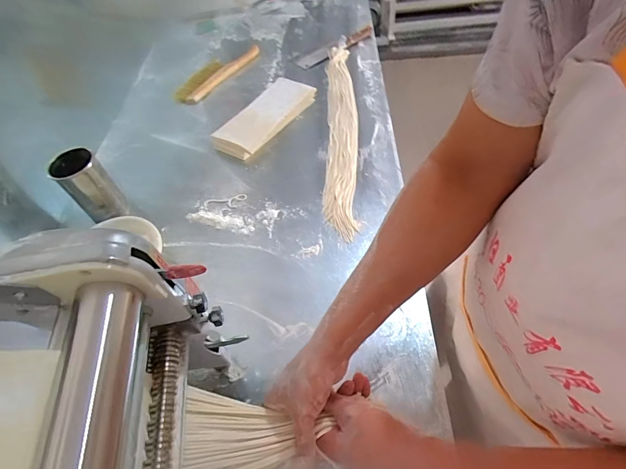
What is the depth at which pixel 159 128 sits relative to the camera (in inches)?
41.31

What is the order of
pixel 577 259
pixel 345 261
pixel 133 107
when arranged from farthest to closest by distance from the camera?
pixel 133 107 → pixel 345 261 → pixel 577 259

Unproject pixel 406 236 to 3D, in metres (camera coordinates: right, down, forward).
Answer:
(0.100, 0.002, 0.387)

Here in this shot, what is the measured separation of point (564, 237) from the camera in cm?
24.0

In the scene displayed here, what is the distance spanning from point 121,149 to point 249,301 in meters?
0.601

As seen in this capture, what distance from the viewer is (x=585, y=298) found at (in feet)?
0.754

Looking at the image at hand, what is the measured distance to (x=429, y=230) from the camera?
0.383 metres

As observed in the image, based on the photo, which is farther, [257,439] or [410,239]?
[257,439]

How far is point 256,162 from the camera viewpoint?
0.928 metres

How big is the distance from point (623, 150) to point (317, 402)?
0.358m

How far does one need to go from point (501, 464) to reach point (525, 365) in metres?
0.091

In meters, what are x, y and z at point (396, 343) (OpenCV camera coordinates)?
(0.141, 0.184, 0.608)

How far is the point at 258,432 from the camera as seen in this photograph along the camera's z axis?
441 millimetres

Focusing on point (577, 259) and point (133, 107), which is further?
point (133, 107)

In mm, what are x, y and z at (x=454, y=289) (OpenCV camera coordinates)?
(249, 96, 631)

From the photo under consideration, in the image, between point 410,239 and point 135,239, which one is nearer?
point 135,239

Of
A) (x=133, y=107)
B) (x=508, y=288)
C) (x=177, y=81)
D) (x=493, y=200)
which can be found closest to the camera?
(x=508, y=288)

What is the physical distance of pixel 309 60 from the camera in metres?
1.218

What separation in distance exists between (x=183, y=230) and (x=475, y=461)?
2.229ft

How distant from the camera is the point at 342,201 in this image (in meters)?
0.808

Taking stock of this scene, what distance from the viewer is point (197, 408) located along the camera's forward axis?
0.433m

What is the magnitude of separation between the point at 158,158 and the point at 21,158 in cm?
50.6

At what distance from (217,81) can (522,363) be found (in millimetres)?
1128
